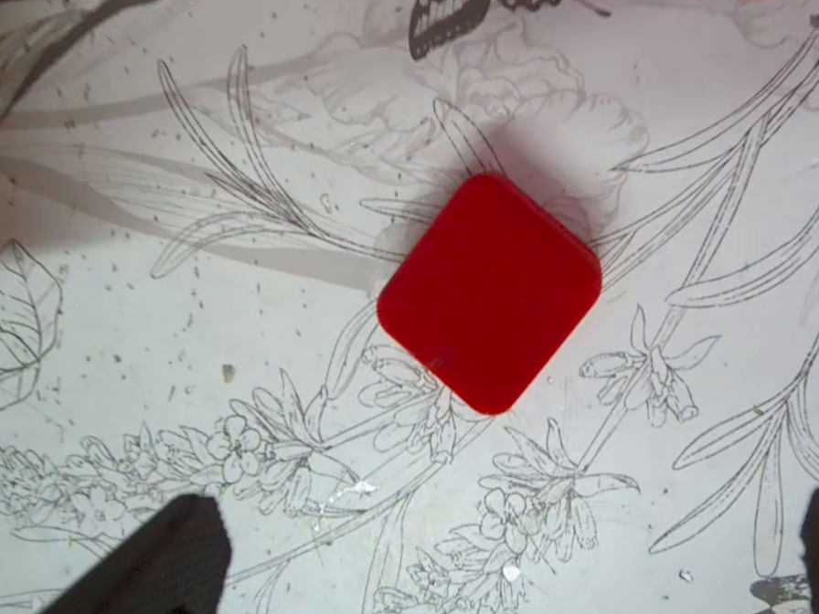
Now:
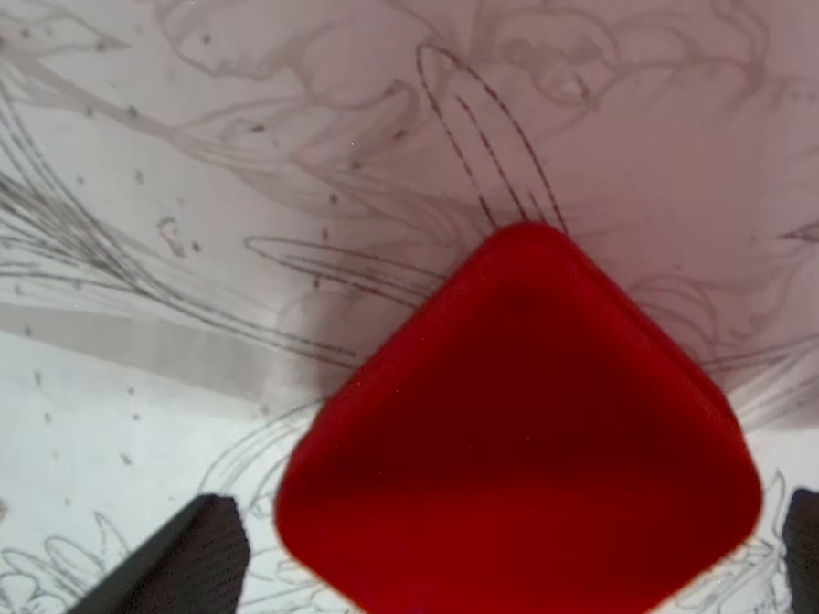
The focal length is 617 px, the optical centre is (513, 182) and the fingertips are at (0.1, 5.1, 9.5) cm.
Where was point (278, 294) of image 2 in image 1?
[374, 228]
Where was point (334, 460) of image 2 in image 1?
[403, 276]
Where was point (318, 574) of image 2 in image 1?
[398, 339]
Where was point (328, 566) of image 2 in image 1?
[400, 336]
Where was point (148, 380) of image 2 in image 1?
[311, 283]
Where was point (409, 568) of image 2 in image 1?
[439, 330]
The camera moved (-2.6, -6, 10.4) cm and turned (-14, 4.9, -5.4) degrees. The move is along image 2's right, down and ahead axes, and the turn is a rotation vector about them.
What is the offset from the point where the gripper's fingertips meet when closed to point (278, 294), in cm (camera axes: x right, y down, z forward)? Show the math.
In image 1: (374, 228)
Lens distortion: small
Without the rotation = (374, 228) rotated by (14, -4.9, 5.4) degrees = (318, 59)
Shift in y = 59 − 294 = -235 px
Pixels from centre = 59 − 182 = -123 px
Depth = (focal length × move down − pixels from centre × move ahead) ÷ shift = (617 × (-6) − (-123) × 10.4) ÷ (-235) = (-3702 − (-1279.2)) ÷ (-235) = -2422.8 ÷ (-235) = 10.3 cm
Right of the camera ≈ -3.9 cm
Down from the camera ≈ 1.7 cm
From the fingertips = (right, down, depth) − fingertips = (-3.9, 1.7, 10.3) − (0.1, 5.1, 9.5) = (-4.0, -3.4, 0.8) cm
If I closed now, would that point be between the fingertips? no
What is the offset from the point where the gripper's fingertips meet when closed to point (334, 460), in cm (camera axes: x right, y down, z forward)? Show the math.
In image 1: (403, 276)
Lens distortion: small
Without the rotation = (403, 276) rotated by (14, -4.9, 5.4) degrees = (347, 111)
Shift in y = 111 − 460 = -349 px
Pixels from centre = 111 − 182 = -71 px
Depth = (focal length × move down − pixels from centre × move ahead) ÷ shift = (617 × (-6) − (-71) × 10.4) ÷ (-349) = (-3702 − (-738.4)) ÷ (-349) = -2963.6 ÷ (-349) = 8.5 cm
Right of the camera ≈ -2.5 cm
Down from the camera ≈ 3.6 cm
From the fingertips = (right, down, depth) − fingertips = (-2.5, 3.6, 8.5) − (0.1, 5.1, 9.5) = (-2.6, -1.5, -1.0) cm
If I closed now, would that point be between the fingertips? maybe
